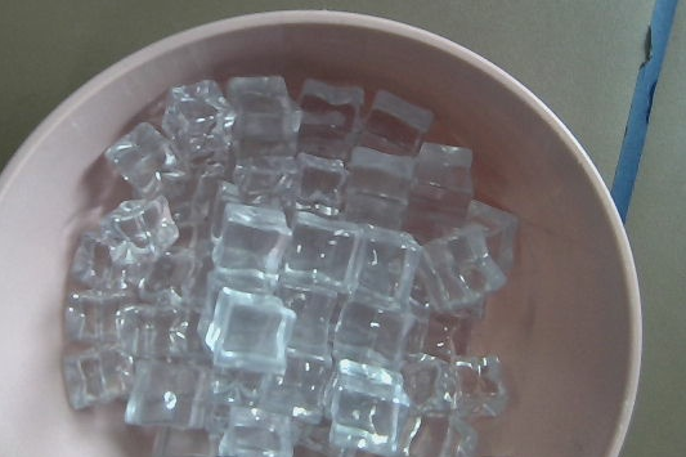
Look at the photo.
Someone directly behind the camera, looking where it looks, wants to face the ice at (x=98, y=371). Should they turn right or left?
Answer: Left.
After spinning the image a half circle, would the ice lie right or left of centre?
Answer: Right.
